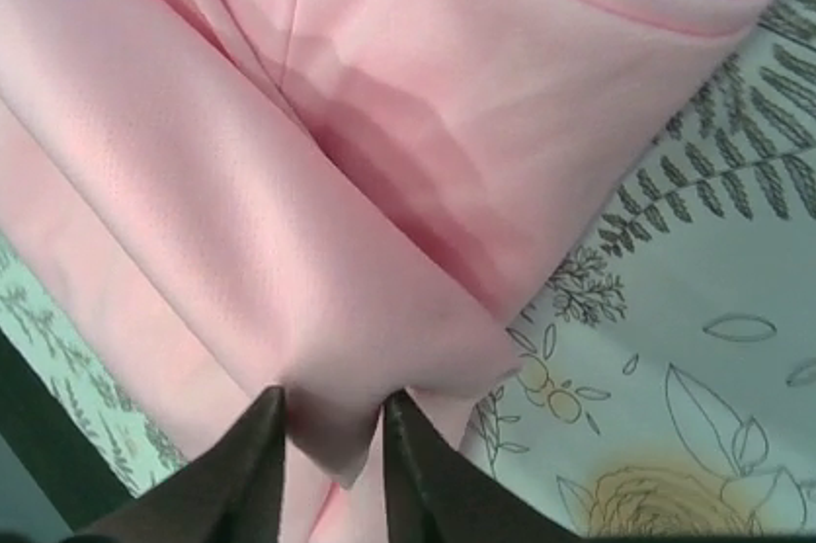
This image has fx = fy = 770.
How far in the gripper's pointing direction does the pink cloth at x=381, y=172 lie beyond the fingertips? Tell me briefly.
Approximately 4.5 cm.

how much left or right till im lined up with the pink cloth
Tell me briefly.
Roughly 1.0 cm to the right for the pink cloth.

